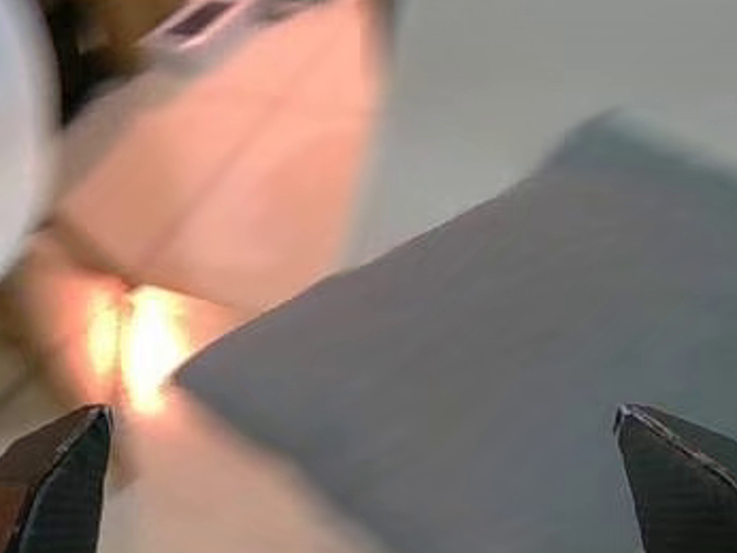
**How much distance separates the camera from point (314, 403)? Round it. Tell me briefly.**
The range from the camera to point (314, 403) is 17 inches.

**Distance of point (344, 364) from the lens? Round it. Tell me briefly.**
The image puts point (344, 364) at a depth of 17 inches.

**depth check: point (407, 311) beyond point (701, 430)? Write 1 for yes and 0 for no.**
1

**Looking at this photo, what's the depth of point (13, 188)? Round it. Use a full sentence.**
The estimated depth of point (13, 188) from the camera is 32 inches.

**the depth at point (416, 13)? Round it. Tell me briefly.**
The depth of point (416, 13) is 26 inches.

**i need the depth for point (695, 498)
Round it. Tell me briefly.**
Along the camera's viewing axis, point (695, 498) is 4 inches out.

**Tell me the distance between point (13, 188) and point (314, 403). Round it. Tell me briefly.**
Going straight from point (13, 188) to point (314, 403) covers 20 inches.

